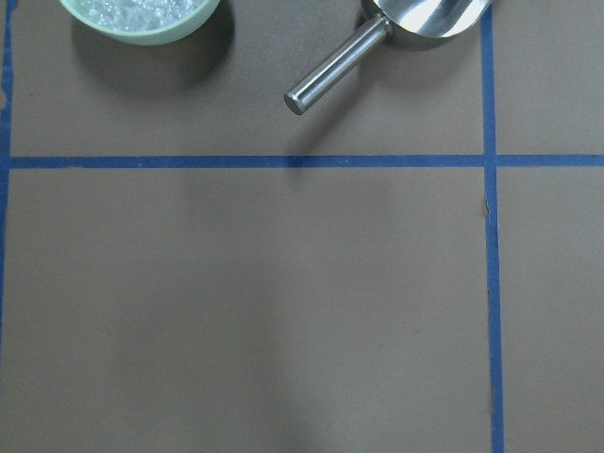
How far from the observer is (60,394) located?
13.61 inches

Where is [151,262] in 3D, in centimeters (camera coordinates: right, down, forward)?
(-12.3, 3.1, 35.3)

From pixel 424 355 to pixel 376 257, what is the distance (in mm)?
87

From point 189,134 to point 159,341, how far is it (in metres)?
0.169

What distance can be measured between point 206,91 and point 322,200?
0.132 metres

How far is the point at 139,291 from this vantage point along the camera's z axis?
1.152 feet

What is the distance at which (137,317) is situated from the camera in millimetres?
350

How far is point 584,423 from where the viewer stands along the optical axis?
348 millimetres

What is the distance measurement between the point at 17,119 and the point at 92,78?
0.230 feet

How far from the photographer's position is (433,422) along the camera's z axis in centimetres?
34.7

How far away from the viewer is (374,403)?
348mm

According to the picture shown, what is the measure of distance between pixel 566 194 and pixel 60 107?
42.3 cm

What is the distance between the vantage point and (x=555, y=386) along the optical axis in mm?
350

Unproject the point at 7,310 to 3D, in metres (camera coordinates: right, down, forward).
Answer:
(-0.238, 0.068, 0.349)

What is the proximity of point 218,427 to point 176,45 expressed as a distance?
313mm

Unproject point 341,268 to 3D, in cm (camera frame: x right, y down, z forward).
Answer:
(3.1, 3.5, 35.4)

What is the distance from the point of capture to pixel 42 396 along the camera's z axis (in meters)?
0.345

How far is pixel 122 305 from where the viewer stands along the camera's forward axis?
350 millimetres
